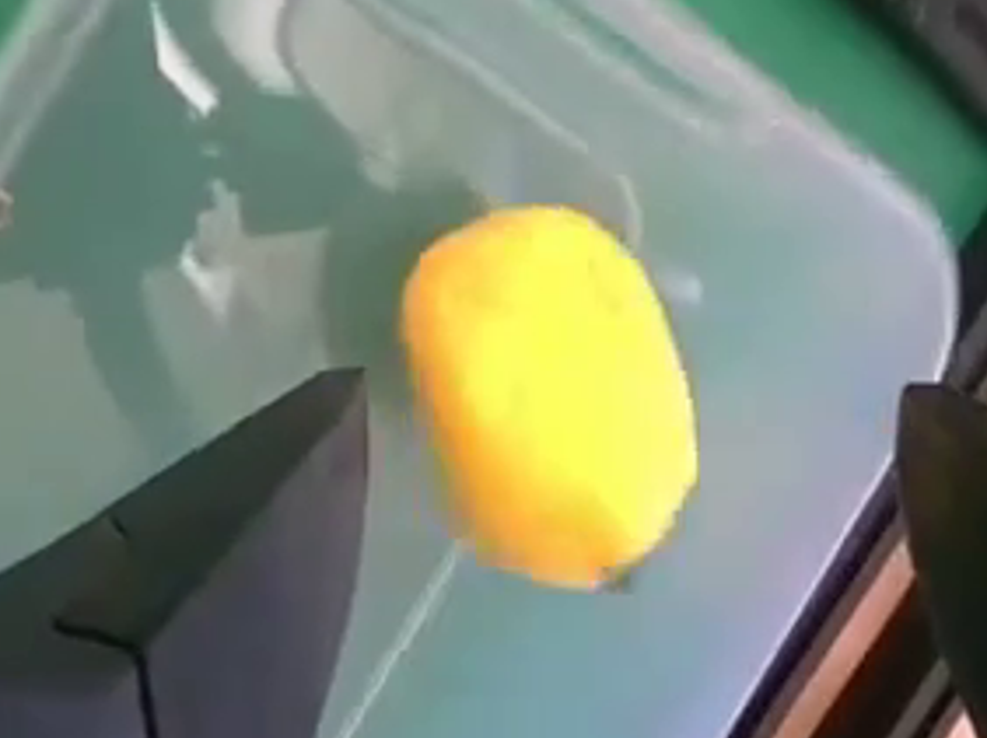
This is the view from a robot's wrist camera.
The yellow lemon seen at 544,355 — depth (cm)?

about 18.0 centimetres

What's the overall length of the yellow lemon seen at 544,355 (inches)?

about 2.5 inches

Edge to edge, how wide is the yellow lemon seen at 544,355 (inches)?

about 1.7 inches

